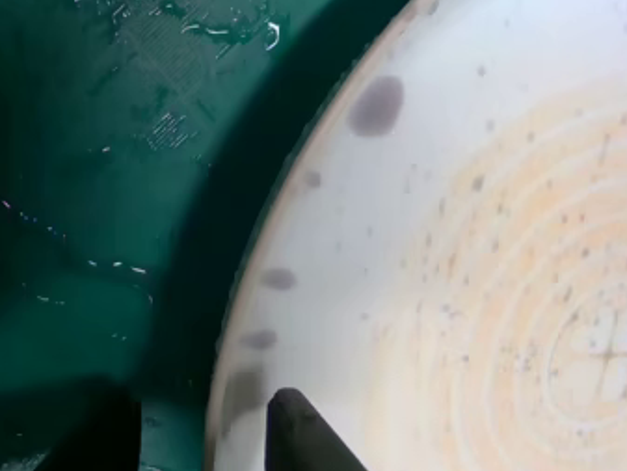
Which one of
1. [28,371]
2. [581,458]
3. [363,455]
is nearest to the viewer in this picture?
[28,371]

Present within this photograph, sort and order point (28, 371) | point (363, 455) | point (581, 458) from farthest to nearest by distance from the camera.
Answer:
point (581, 458) > point (363, 455) > point (28, 371)

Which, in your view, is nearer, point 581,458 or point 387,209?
point 387,209

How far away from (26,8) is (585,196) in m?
0.100

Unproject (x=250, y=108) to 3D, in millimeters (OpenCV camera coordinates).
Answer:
(-10, -20, 94)

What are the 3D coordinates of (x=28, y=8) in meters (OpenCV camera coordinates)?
(-0.039, -0.031, 0.076)

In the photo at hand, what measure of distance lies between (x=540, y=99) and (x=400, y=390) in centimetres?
5.5

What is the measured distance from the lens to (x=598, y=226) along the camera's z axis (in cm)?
12.2

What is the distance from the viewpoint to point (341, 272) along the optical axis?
0.099m

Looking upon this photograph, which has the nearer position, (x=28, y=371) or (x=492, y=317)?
(x=28, y=371)

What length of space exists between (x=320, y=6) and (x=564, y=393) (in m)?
0.088

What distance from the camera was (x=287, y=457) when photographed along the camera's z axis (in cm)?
7.7

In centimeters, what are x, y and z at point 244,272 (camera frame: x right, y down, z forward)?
(-1.1, 0.6, 9.5)

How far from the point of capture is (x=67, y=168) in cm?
8.4

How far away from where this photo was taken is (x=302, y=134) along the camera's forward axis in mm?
96

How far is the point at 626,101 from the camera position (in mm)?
117

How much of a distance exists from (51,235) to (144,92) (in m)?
0.026

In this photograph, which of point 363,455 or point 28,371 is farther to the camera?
point 363,455

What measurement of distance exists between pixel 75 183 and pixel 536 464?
105mm

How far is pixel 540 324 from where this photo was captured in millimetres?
121

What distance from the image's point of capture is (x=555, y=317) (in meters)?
0.123

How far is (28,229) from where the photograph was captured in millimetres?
84
